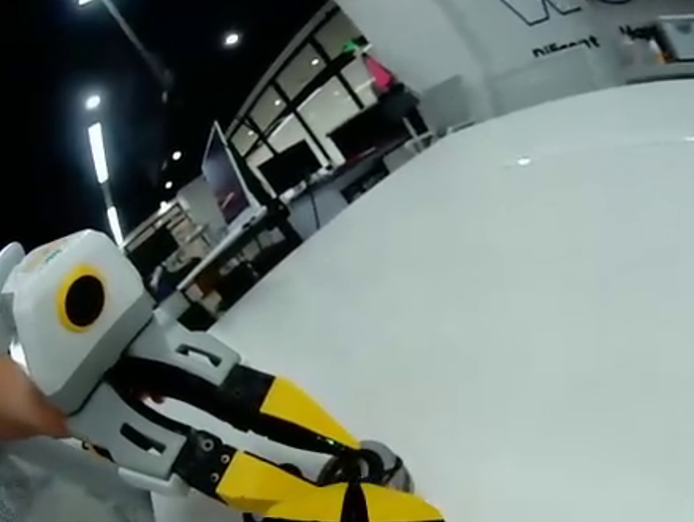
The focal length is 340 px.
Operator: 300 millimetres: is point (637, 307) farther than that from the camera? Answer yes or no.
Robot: no
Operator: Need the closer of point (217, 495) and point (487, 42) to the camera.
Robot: point (217, 495)
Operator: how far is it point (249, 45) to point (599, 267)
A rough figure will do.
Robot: 3308 millimetres
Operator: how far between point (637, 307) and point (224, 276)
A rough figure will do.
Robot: 3237 millimetres
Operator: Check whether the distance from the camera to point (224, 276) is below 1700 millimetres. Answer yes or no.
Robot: no
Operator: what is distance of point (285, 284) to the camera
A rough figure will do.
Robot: 500 millimetres
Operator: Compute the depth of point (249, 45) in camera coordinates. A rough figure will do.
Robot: 2554 millimetres
